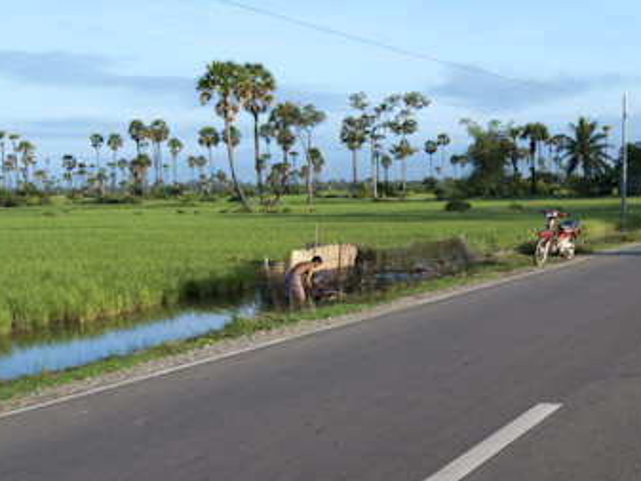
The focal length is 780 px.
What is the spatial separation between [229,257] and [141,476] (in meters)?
16.1

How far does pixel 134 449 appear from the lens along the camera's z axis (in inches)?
206

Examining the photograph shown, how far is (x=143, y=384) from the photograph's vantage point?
7.19 meters

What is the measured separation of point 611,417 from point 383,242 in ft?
61.0

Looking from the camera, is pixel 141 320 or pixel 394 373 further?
pixel 141 320

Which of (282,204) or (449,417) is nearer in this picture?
(449,417)

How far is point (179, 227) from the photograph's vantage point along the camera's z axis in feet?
121

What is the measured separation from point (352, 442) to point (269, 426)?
0.73m

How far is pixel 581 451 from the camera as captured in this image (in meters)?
4.47

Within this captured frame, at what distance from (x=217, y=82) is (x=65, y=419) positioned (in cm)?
5718

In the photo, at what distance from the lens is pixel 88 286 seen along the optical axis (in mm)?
15082

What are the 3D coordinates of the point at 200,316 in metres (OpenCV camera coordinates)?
(-2.06, 1.33, 14.25)

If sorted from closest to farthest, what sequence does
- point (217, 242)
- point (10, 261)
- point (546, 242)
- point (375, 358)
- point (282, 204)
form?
point (375, 358) < point (546, 242) < point (10, 261) < point (217, 242) < point (282, 204)

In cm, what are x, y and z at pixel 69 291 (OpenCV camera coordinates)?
(-433, 89, 1450)

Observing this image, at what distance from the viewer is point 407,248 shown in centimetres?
1886

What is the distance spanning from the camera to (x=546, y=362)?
6898 mm

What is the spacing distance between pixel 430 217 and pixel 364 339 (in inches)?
1236

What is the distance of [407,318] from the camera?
10.1 meters

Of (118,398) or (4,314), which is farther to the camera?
(4,314)

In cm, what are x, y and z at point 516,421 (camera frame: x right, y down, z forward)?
(132, 122, 515)

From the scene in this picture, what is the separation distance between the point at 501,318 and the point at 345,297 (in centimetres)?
515

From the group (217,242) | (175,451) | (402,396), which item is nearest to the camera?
(175,451)

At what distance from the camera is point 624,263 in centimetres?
1584
